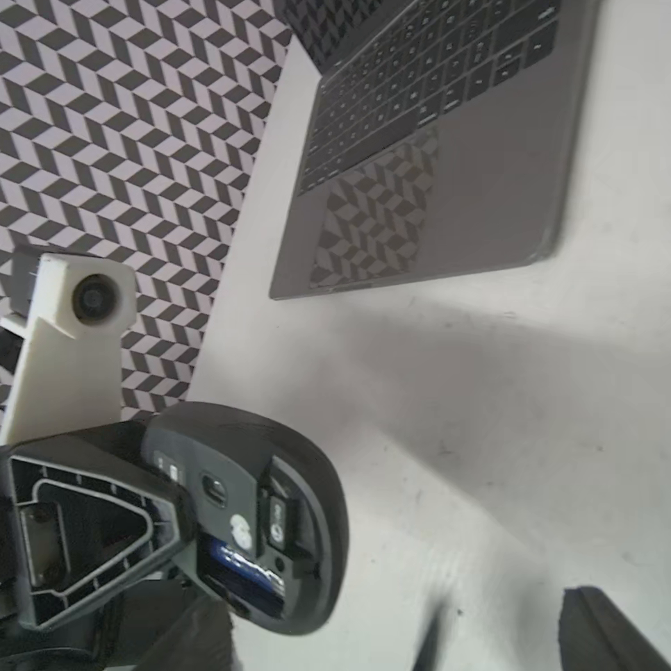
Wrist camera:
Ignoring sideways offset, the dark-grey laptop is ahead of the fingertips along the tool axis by 265mm.
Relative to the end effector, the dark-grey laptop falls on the right.
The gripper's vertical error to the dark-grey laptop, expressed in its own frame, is 127mm up.
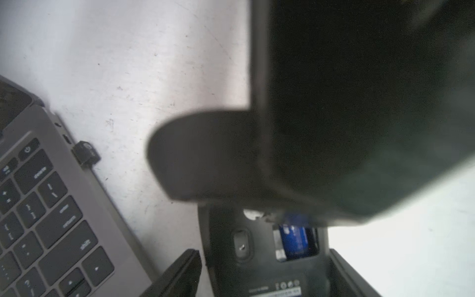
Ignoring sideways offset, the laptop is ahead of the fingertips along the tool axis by 7mm.
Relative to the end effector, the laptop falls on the left.
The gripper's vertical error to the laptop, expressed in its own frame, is 14mm down.
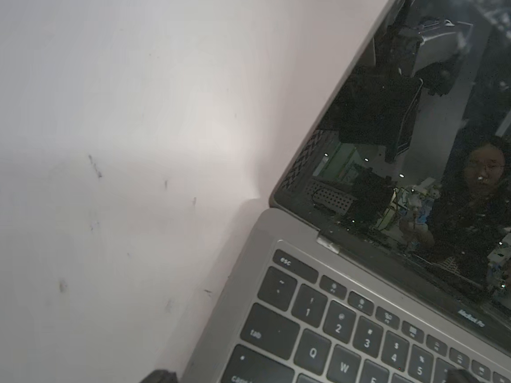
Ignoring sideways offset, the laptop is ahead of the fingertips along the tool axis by 80mm.
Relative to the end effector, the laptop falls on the right.
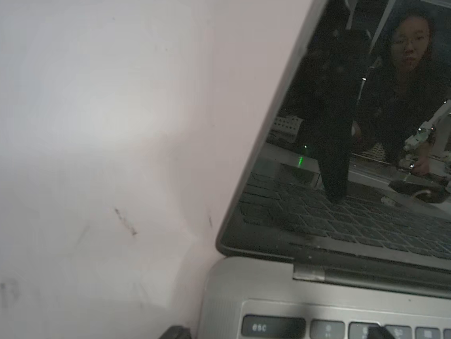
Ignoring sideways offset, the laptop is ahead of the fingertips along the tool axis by 13mm.
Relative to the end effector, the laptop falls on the right.
